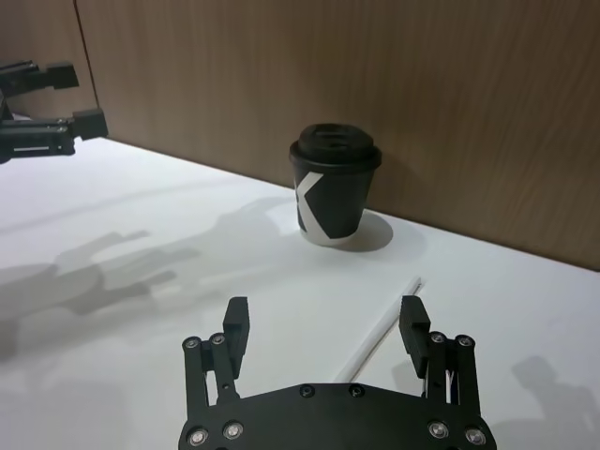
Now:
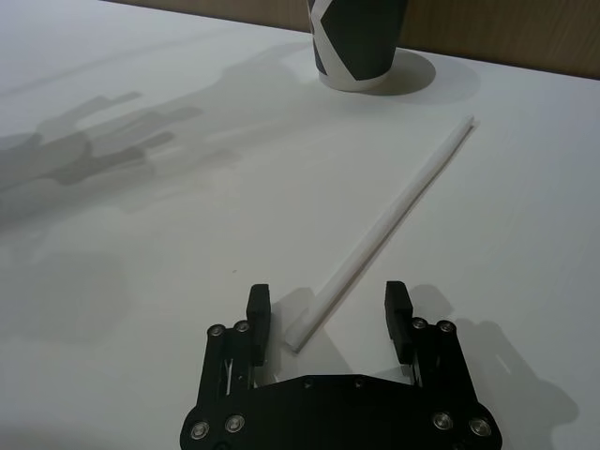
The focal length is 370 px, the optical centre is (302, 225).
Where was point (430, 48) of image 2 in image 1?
[388, 212]
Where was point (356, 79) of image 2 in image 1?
[330, 237]
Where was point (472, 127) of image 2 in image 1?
[421, 284]
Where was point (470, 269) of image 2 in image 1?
hidden
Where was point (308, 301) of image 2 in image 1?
hidden
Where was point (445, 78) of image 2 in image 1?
[401, 240]
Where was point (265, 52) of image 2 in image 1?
[256, 204]
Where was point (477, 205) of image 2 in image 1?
hidden
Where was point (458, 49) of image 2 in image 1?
[411, 214]
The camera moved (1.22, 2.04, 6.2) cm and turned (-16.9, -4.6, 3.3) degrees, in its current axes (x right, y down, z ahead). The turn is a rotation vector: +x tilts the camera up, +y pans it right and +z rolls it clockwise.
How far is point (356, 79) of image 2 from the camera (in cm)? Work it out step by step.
Match in image 1: (330, 237)
Lens distortion: small
With the camera's turn undone = (330, 237) rotated by (16.9, 4.6, -3.3) degrees = (359, 123)
Parallax in y = 123 - 79 = 44 px
Pixels from centre = 123 - 225 = -102 px
Depth = (focal length * move down - pixels from centre * move ahead) / parallax = (370 * 2.04 - (-102) * 6.2) / 44 = (754.8 - (-632.4)) / 44 = 1387.2 / 44 = 31.5 cm
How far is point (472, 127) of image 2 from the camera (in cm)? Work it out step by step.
Match in image 1: (421, 284)
Lens distortion: small
With the camera's turn undone = (421, 284) rotated by (16.9, 4.6, -3.3) degrees = (455, 166)
Parallax in y = 166 - 127 = 39 px
Pixels from centre = 166 - 225 = -59 px
Depth = (focal length * move down - pixels from centre * move ahead) / parallax = (370 * 2.04 - (-59) * 6.2) / 39 = (754.8 - (-365.8)) / 39 = 1120.6 / 39 = 28.7 cm
